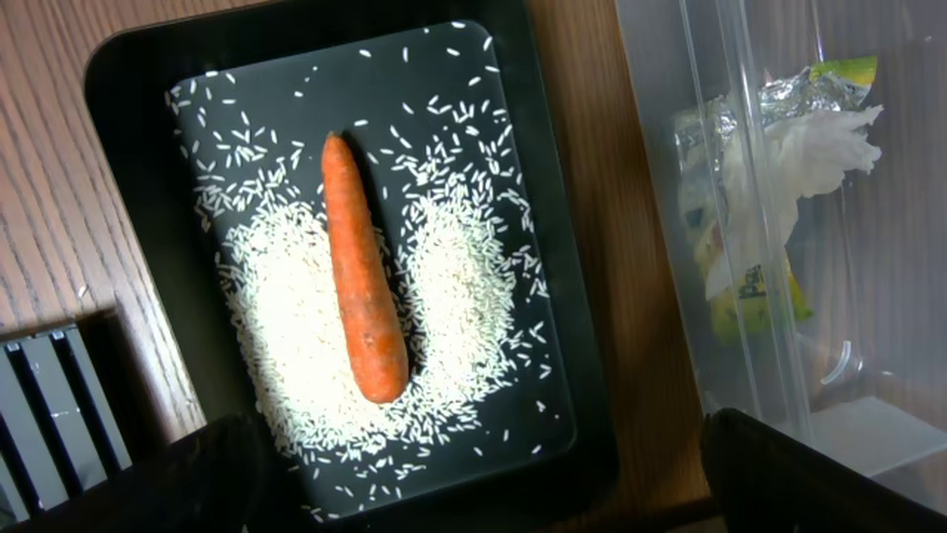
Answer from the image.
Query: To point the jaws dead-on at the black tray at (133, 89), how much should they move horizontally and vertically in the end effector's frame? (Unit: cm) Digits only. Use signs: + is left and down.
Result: (15.5, -5.0)
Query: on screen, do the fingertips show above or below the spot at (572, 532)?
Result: above
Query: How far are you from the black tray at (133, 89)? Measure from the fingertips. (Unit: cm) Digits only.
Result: 22.7
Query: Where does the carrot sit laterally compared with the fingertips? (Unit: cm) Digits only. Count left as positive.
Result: 5.7
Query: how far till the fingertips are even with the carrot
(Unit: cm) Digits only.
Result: 14.3
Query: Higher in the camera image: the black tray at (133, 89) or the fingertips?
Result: the black tray at (133, 89)
